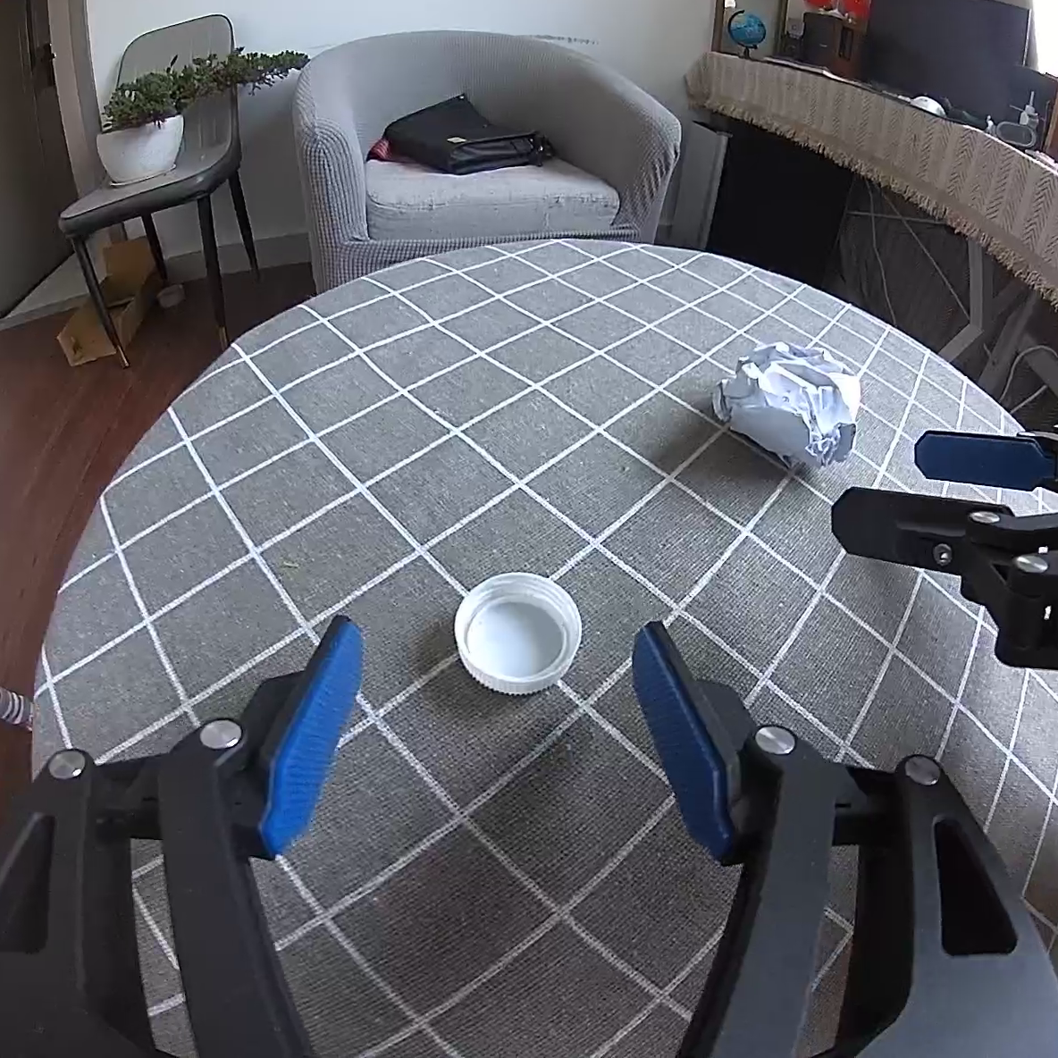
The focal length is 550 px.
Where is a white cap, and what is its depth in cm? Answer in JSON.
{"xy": [516, 632], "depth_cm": 14.2}
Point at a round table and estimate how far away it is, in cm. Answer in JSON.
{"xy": [586, 835], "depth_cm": 10.6}
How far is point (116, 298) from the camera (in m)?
1.341
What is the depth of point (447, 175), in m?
0.950
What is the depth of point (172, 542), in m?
0.157
